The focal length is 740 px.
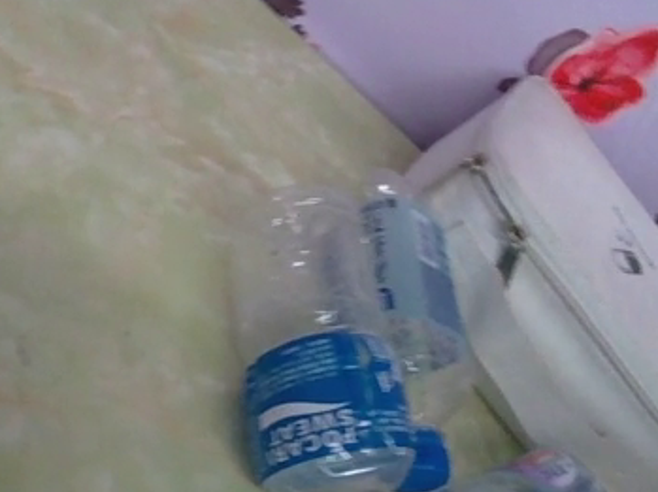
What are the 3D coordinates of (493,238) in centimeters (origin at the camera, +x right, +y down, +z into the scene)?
(8.7, -0.4, 41.0)

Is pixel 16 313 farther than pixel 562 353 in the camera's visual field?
No

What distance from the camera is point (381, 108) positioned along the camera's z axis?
0.609 meters

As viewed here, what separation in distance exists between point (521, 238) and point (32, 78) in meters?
0.257

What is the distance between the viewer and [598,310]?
40.6 cm

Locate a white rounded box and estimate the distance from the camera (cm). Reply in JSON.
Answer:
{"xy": [592, 296], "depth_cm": 40.5}

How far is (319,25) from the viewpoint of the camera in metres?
0.569

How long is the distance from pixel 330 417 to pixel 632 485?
10.01 inches

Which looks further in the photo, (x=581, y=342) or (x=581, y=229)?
(x=581, y=229)

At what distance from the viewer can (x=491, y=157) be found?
0.409 meters

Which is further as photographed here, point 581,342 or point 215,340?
point 581,342

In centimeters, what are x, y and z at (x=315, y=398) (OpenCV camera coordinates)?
(-0.5, 5.6, 27.3)

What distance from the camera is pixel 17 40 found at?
0.325 metres

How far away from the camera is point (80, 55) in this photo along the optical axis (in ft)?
1.153

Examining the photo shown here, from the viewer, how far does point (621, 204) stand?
0.535 meters

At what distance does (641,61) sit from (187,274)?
0.400m

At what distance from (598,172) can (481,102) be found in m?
0.112

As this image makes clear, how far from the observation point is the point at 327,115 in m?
0.502
